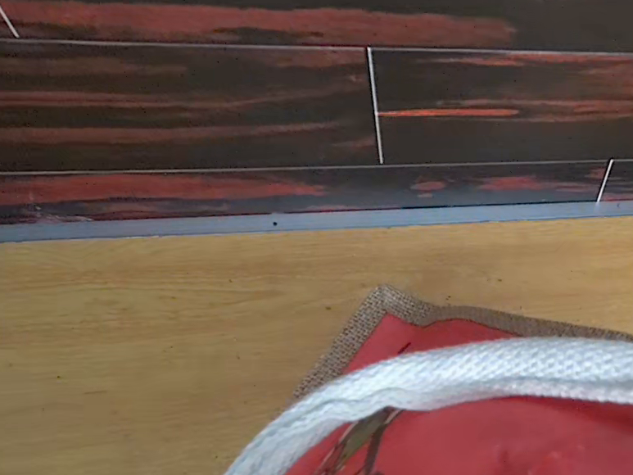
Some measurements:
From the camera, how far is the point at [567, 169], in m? Its depth is about 0.499 m.
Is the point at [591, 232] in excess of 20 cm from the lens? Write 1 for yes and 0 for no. 1
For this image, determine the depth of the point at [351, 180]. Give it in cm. 53.2 cm or so.
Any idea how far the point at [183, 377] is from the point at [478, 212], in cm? 28.4 cm or so.
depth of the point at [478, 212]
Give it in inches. I'd estimate 20.8 in.
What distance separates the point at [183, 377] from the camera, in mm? Its depth is about 465 mm.
